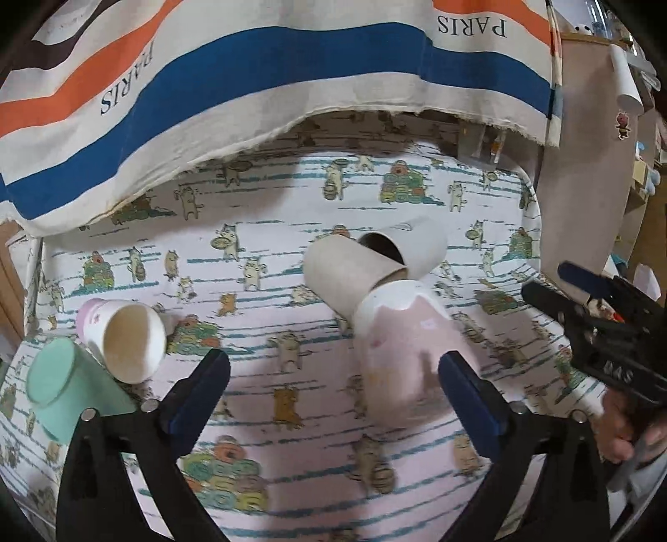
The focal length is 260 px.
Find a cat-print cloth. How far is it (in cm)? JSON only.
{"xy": [288, 460], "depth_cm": 15.3}
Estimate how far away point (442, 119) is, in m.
0.43
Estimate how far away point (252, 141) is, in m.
0.19
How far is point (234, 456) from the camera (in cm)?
15.0
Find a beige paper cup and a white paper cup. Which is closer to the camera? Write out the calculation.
Beige paper cup: pixel (341, 269), depth ≈ 25.0 cm
White paper cup: pixel (415, 243), depth ≈ 28.4 cm
Comparison: 25.0 < 28.4
Closer to the camera: beige paper cup
